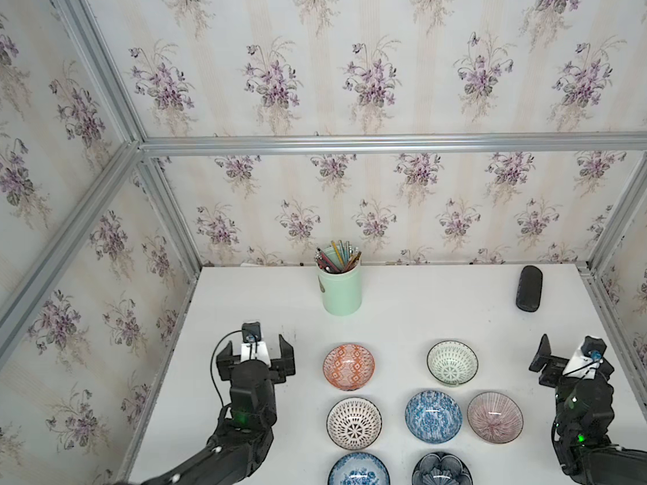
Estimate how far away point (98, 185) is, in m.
0.83
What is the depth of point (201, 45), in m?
0.83
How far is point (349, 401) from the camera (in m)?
0.91
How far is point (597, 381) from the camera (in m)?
0.68
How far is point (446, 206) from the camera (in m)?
1.14
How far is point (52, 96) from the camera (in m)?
0.74
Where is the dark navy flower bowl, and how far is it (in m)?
(443, 484), 0.826 m
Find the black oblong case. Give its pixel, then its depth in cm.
(530, 280), 118.3 cm
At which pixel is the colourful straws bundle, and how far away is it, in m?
(340, 257), 1.072 m
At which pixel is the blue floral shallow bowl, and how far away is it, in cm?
(359, 484), 83.3 cm
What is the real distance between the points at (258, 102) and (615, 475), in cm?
96.9
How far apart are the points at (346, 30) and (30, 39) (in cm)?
53.0
